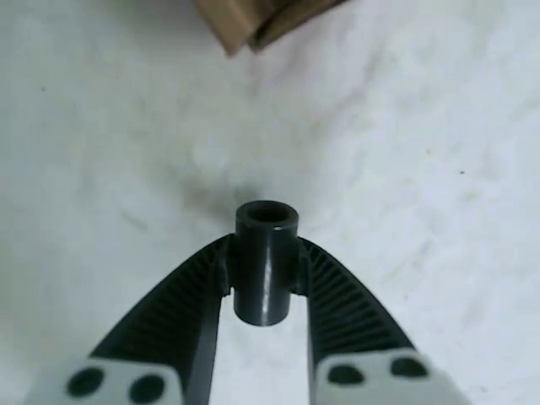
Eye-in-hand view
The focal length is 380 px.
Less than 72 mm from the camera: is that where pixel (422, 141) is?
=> no
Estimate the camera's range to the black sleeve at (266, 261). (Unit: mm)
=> That's 115 mm.
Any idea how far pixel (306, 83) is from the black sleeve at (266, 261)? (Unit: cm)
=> Estimated: 5.6 cm.
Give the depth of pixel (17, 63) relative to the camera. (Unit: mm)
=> About 115 mm.
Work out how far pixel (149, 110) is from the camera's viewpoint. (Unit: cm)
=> Somewhere near 12.1 cm.
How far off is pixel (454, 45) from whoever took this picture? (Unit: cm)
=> It's 11.0 cm away.
